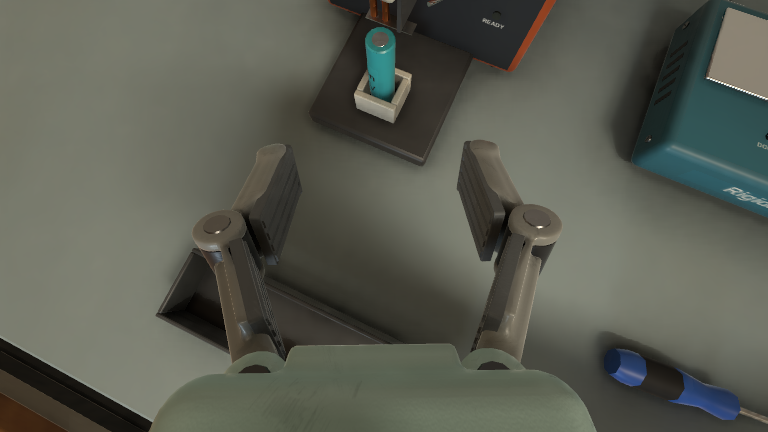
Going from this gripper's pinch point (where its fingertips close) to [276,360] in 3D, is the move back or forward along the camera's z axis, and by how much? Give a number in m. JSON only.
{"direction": "back", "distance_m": 0.067}

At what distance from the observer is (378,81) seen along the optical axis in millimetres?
219

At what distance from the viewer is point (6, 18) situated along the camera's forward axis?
300mm

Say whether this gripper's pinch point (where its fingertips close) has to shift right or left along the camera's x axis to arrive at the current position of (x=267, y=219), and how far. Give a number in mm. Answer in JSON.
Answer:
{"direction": "left", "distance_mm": 36}

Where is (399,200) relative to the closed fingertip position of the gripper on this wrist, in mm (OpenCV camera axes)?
(14, 3, 124)

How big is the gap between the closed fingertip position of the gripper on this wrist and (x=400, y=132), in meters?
0.126

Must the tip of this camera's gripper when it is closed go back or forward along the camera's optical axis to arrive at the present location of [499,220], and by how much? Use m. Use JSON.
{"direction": "back", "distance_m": 0.032}

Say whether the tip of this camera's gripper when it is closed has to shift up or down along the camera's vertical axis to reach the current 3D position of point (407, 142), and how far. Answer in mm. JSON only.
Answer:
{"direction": "up", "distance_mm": 41}

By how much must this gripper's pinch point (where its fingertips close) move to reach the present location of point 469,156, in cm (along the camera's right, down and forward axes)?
(3.5, -0.8, -0.8)

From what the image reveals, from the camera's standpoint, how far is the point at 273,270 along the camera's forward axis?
0.251 metres

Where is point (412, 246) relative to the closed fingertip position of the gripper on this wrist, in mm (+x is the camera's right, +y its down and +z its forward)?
(24, 38, 117)

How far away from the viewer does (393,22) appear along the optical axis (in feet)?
0.575

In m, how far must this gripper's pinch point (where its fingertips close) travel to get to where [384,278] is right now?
0.129

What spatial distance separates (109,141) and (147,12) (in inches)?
4.91

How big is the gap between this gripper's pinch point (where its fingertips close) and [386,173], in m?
0.130

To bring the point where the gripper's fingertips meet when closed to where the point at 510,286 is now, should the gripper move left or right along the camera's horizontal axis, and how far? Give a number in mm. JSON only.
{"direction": "right", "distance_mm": 34}

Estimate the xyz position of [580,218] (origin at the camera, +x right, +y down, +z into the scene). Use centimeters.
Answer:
(15.1, 0.2, 25.4)

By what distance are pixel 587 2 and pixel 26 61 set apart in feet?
1.630

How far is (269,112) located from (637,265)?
12.30 inches

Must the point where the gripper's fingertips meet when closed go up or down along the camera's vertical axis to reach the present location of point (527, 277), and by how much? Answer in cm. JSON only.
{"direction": "down", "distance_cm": 3.2}
